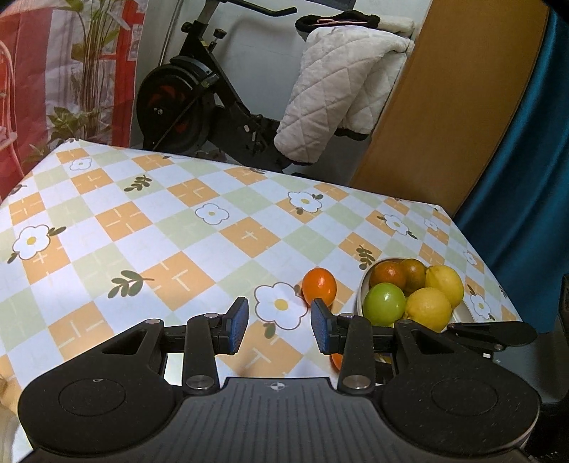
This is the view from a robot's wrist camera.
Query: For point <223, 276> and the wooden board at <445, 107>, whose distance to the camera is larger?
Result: That's the wooden board at <445, 107>.
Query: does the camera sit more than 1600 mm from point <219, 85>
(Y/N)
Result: N.
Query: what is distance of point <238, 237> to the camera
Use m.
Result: I'd say 0.317 m.
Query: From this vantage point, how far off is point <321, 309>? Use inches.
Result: Approximately 5.0 in.
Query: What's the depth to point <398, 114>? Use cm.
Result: Roughly 55.1 cm.
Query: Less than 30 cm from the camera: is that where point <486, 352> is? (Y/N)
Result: Y.
